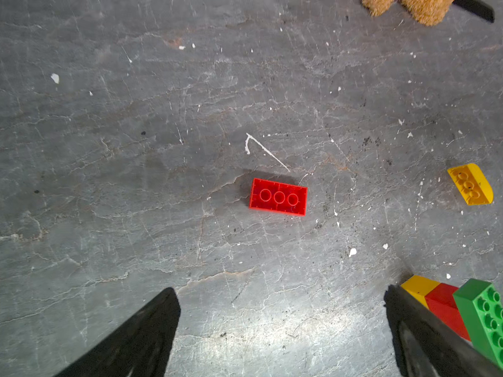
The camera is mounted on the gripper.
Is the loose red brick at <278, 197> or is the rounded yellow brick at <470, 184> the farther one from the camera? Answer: the rounded yellow brick
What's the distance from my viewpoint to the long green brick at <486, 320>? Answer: 20 cm
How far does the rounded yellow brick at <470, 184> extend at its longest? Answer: 6 cm
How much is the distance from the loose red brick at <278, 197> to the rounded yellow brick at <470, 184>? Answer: 31 cm
